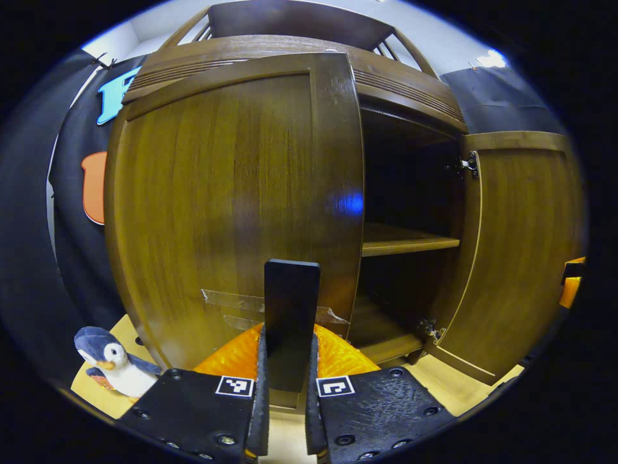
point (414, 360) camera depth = 0.35 metres
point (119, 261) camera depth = 0.15 metres
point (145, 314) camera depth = 0.17 metres
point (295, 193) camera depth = 0.13 metres
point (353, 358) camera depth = 0.08 metres
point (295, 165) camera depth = 0.12 metres
